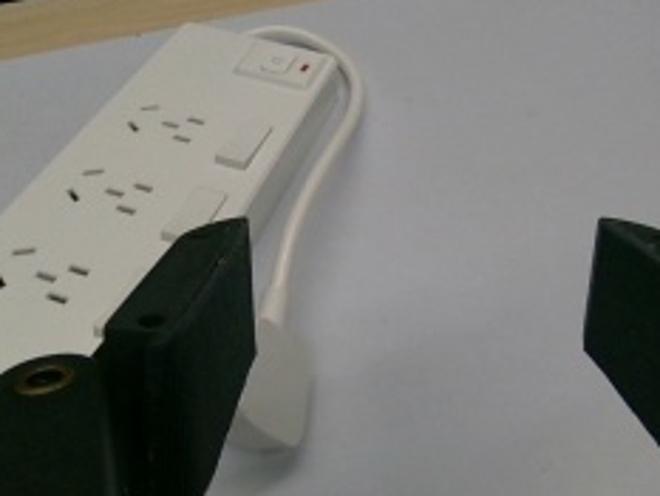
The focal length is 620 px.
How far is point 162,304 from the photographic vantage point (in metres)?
0.081

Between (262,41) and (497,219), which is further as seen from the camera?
(262,41)

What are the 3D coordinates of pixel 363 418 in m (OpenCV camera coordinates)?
(0.012, 0.060, 0.217)

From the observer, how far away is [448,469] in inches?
8.05

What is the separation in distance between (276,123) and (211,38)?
0.076 m

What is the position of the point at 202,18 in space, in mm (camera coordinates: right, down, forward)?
(-83, -152, 417)

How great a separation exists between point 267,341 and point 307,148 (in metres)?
0.123

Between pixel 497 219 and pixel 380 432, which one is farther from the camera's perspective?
pixel 497 219

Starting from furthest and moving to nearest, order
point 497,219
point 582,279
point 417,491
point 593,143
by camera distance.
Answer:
point 593,143 > point 497,219 > point 582,279 > point 417,491

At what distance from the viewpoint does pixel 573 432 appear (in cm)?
21.2

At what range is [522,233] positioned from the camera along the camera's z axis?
268mm

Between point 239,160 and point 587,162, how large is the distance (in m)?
0.169

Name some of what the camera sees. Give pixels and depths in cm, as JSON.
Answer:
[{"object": "white plug", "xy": [276, 381], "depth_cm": 20.0}]

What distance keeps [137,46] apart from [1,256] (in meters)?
0.172

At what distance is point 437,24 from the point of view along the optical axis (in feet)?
1.226

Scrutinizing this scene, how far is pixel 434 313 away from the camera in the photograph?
243 mm

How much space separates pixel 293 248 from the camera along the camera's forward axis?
230 mm

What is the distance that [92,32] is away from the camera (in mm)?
406
